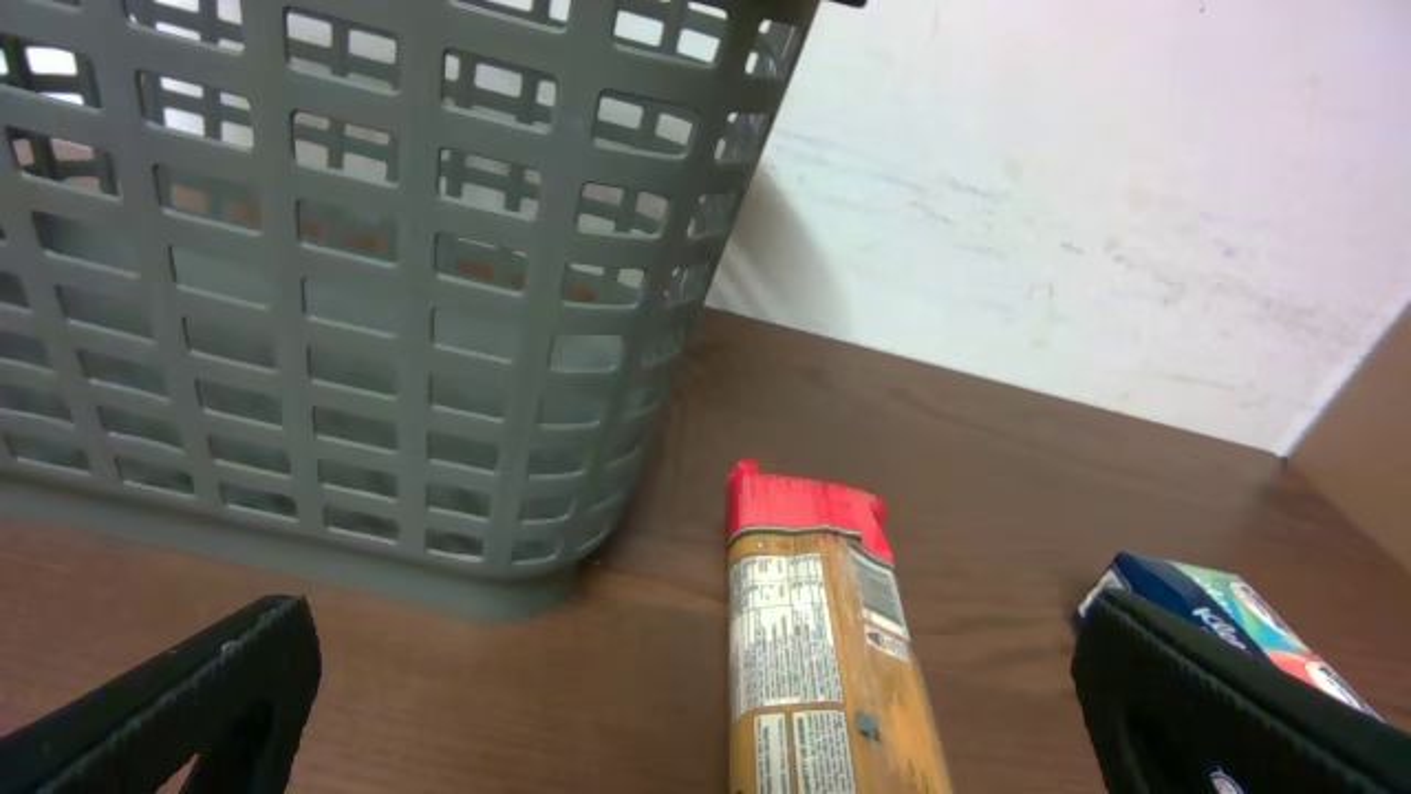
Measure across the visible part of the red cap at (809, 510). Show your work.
True size ≈ 8.1 cm
Edges: (728, 499), (883, 521)
Size in the image = √((883 − 728)² + (521 − 499)²) = 157 px
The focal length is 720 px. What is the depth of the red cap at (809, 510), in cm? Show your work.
Distance from the camera = focal length × true size / size in the image = 720 × 8.1 / 157 = 37.1 cm
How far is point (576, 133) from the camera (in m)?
0.17
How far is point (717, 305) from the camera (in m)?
0.63
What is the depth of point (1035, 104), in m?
0.53
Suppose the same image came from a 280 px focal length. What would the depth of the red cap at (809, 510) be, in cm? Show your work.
Distance from the camera = focal length × true size / size in the image = 280 × 8.1 / 157 = 14.4 cm
